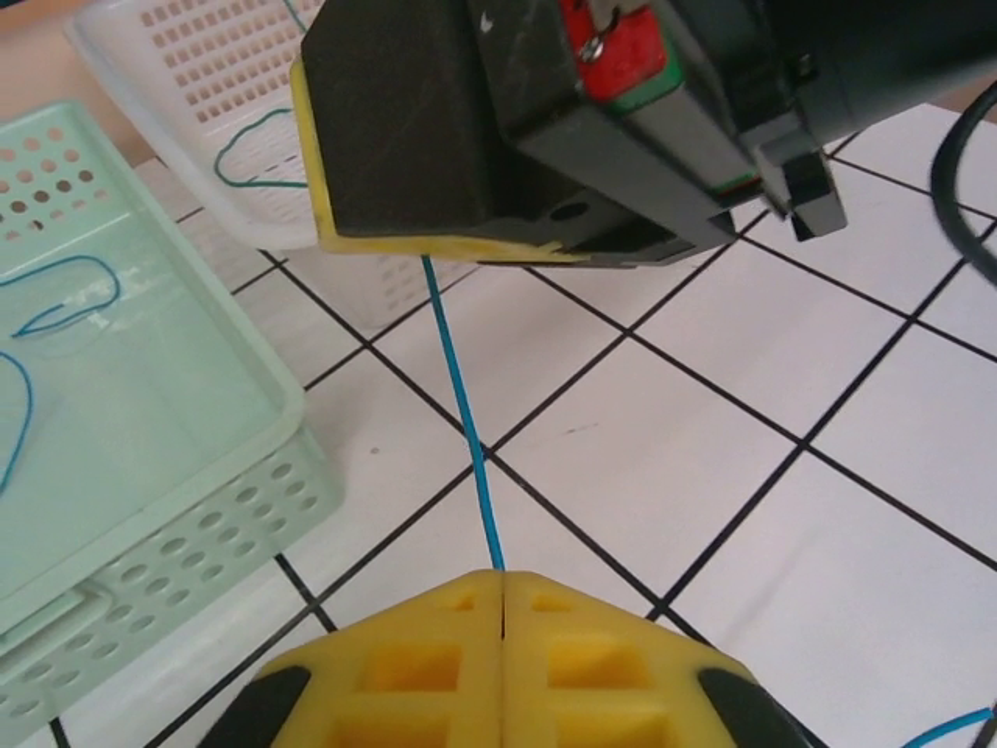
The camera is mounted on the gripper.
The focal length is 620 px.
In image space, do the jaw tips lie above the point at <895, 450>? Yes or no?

No.

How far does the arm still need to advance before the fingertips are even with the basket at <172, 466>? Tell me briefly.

Estimated 18.2 centimetres.

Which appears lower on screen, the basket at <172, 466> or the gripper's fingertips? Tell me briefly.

In the 2D image, the gripper's fingertips appear lower than the basket at <172, 466>.

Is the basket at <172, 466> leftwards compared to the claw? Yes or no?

yes

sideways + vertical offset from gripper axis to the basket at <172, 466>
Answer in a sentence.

The gripper should go 16.3 centimetres left and 10.2 centimetres down.

